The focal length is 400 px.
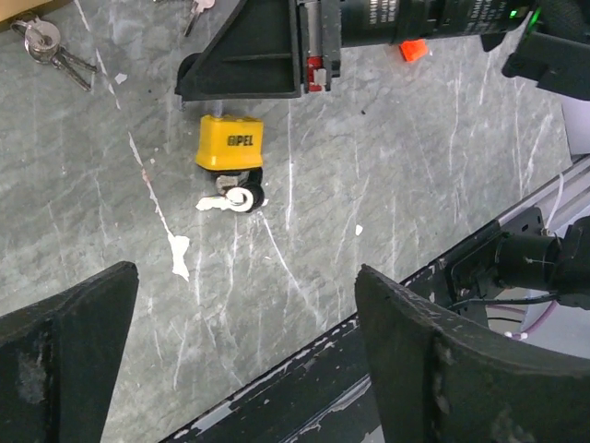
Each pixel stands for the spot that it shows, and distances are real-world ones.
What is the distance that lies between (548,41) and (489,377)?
20.3 centimetres

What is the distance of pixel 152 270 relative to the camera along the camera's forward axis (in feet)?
0.920

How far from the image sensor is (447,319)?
0.096 m

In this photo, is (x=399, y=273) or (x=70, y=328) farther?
(x=399, y=273)

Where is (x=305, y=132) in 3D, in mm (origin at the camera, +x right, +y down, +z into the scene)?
(9, -78, 354)

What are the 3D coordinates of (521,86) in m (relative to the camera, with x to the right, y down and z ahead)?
(0.295, -0.177, 0.545)

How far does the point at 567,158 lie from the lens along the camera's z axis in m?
0.615

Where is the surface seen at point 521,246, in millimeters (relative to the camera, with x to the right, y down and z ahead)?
(255, 29, 471)

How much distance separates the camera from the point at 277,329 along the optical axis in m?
0.339

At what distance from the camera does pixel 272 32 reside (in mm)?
230

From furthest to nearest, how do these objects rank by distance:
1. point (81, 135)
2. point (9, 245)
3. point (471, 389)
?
point (81, 135) → point (9, 245) → point (471, 389)

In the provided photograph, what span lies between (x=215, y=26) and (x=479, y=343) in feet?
0.994

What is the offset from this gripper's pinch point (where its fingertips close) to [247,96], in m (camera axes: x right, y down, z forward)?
(-0.011, -0.097, 0.100)

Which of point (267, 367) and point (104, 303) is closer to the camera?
point (104, 303)

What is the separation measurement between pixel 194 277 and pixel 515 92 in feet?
1.581

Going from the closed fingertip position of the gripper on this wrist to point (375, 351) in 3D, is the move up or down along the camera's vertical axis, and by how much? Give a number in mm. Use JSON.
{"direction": "down", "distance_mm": 21}

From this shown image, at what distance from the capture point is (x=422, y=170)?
0.440 metres

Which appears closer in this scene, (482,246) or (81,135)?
(81,135)

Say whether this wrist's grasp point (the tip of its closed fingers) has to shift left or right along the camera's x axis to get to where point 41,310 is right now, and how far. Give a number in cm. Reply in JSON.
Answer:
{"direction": "left", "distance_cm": 4.2}

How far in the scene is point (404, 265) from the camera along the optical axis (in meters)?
0.424

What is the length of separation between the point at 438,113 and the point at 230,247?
28.8 cm

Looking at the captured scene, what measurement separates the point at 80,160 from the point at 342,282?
245mm

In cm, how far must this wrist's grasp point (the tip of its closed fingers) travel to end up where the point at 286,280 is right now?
19.9

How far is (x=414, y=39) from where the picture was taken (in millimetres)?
241

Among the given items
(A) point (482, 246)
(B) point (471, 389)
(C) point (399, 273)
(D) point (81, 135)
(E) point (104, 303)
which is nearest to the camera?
(B) point (471, 389)

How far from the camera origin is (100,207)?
26.0cm

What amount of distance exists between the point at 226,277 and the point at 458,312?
11.27 inches
